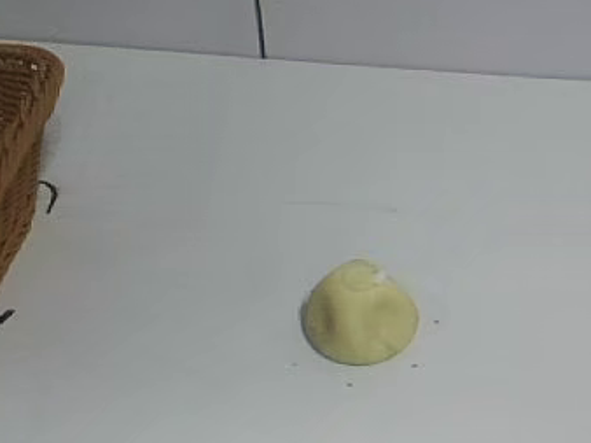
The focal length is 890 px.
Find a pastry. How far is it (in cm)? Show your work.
Position in the image: (357, 312)
Endpoints: (321, 280), (395, 354)
Apparent size = √((395 - 321)² + (354 - 280)²) = 105 px
Actual size ≈ 5.6 cm
Distance from the camera = focal length · actual size / apparent size = 890 · 5.6 / 105 = 47.5 cm
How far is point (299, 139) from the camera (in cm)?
63.3
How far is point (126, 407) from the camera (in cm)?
45.4
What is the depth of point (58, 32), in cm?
71.0
